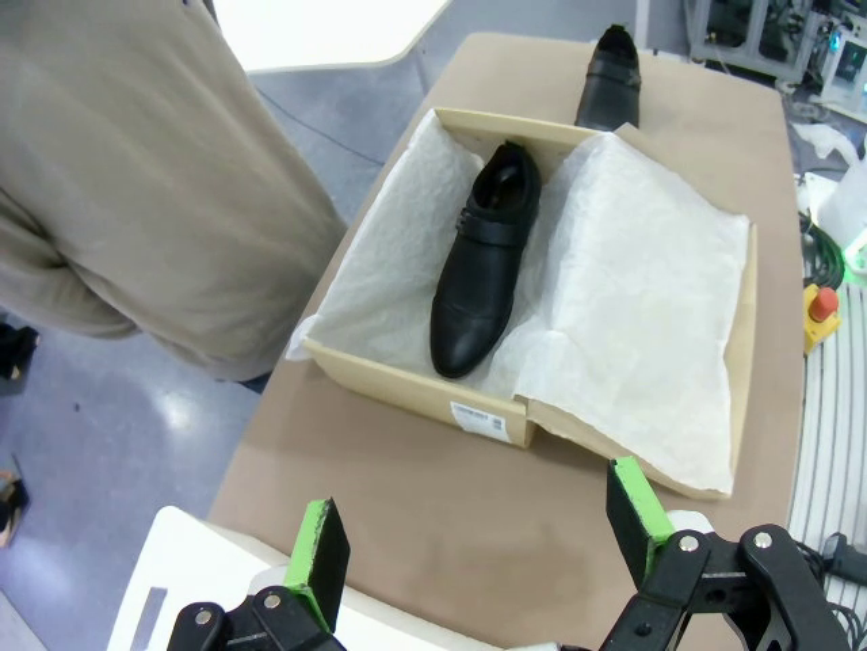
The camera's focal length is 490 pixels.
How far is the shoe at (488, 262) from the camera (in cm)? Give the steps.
Physical span ≈ 7.1 cm
Edge pixels: (450, 251), (517, 271)
Span in the image = √((517 - 450)² + (271 - 251)²) = 70 px
Distance = focal length × physical span / span in the image = 490 × 7.1 / 70 = 49.7 cm
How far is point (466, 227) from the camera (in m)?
0.47
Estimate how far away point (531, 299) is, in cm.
50.6
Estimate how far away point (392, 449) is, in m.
0.50
